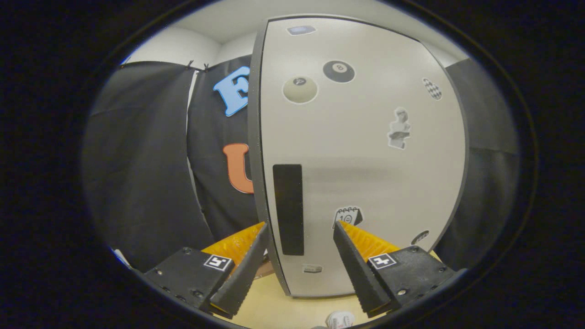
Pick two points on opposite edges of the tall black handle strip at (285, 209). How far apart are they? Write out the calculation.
Actual span ≈ 3.9 cm
Endpoints: (276, 210), (303, 209)
Span in the image = √((303 − 276)² + (210 − 209)²) = 27 px
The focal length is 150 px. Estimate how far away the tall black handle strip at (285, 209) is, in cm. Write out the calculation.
Depth = focal length × actual span ÷ span in the image = 150 × 3.9 ÷ 27 = 21.7 cm
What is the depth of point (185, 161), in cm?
72.1
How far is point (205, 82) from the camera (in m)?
0.737
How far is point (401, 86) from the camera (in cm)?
14.6
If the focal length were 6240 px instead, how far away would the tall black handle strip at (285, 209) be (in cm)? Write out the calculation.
Depth = focal length × actual span ÷ span in the image = 6240 × 3.9 ÷ 27 = 901.3 cm
